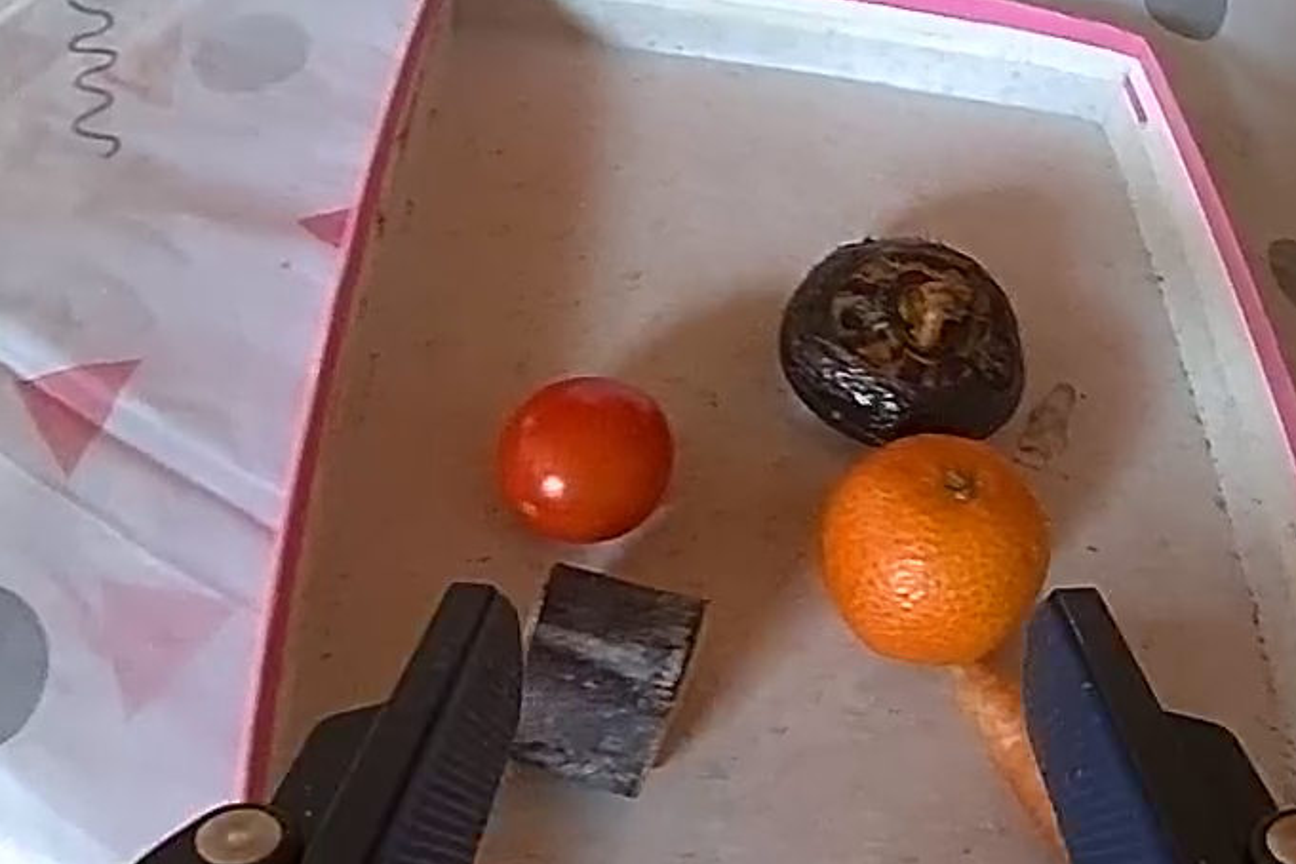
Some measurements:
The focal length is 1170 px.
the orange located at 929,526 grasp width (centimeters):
3.8
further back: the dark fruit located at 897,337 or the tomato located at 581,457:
dark fruit
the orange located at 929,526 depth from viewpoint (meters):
0.180
